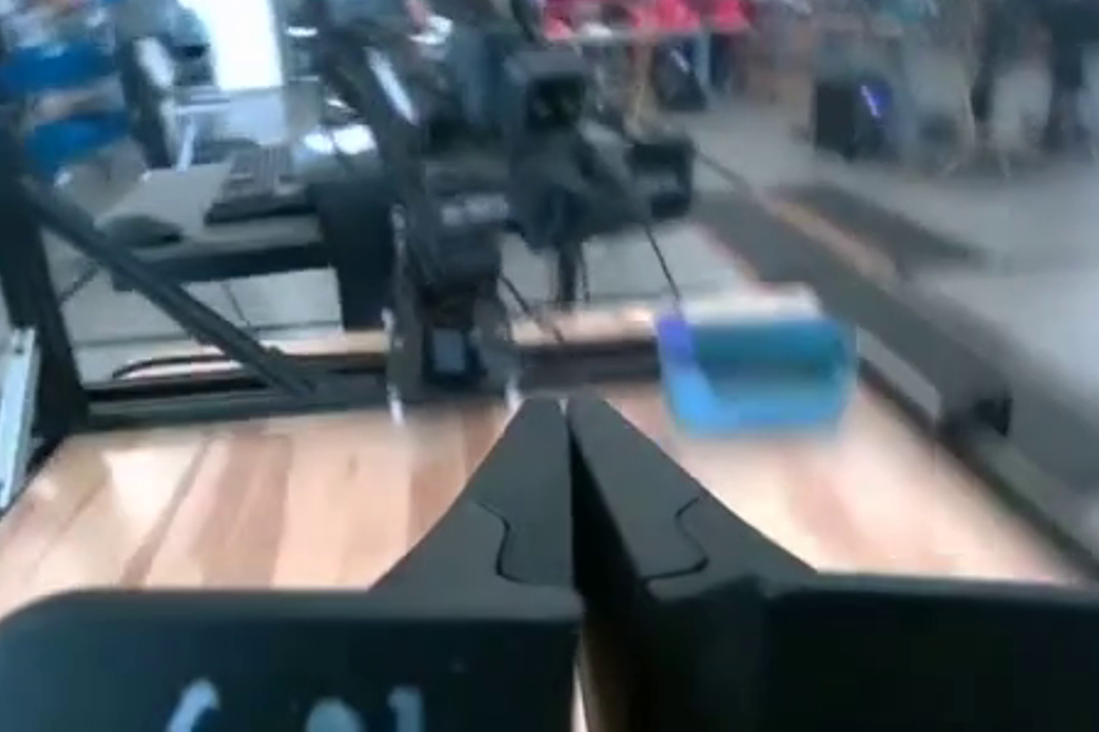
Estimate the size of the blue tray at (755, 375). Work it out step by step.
Physical size ≈ 15.9 cm
Opposite edges: (662, 374), (855, 374)
Size in the image = 855 − 662 = 193 px
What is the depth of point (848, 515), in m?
0.579
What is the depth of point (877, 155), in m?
4.744
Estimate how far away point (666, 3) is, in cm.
464.9
